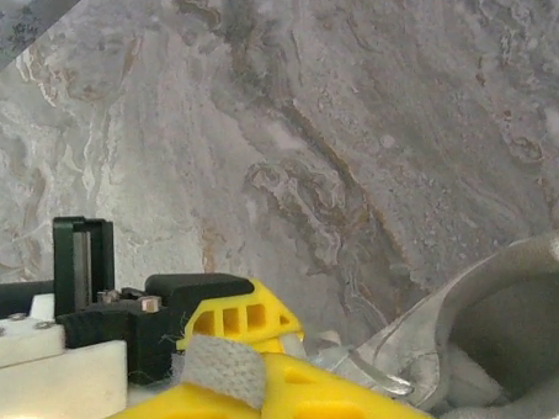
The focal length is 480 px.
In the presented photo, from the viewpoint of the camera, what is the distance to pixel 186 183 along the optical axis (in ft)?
1.309

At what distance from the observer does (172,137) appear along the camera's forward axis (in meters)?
0.416

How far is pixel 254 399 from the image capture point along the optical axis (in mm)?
73

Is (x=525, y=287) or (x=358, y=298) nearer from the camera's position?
(x=525, y=287)

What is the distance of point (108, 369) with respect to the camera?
122 millimetres

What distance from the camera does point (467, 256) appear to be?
326 millimetres

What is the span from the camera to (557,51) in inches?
13.95

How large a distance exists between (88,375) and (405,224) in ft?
0.866

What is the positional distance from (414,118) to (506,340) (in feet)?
0.571

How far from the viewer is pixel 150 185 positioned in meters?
0.407

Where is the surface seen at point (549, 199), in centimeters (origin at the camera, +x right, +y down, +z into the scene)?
(17.8, -0.7, 32.4)

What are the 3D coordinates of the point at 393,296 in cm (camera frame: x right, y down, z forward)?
(7.7, 5.9, 33.0)

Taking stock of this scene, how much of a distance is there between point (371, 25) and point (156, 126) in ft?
0.668

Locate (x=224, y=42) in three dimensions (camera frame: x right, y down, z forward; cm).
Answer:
(-5.0, -15.3, 43.4)

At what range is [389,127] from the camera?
0.369 m

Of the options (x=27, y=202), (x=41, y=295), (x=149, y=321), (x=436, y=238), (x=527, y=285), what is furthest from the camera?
(x=27, y=202)

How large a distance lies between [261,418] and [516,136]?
33.2 centimetres

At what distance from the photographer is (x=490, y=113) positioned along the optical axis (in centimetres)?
35.2

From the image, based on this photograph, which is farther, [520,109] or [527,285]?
[520,109]

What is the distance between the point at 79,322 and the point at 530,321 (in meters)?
0.227

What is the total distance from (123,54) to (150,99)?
2.63 inches

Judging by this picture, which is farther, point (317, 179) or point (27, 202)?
point (27, 202)

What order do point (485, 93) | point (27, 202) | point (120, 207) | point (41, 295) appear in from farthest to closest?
point (27, 202)
point (120, 207)
point (485, 93)
point (41, 295)
